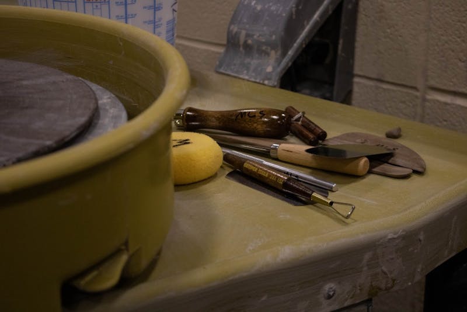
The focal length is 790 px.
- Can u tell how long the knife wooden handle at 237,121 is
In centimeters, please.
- about 12.1 cm
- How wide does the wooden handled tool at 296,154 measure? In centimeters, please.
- about 1.8 cm
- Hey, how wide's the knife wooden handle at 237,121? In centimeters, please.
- about 2.5 cm
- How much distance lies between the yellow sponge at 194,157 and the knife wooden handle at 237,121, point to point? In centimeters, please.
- about 11.6 cm
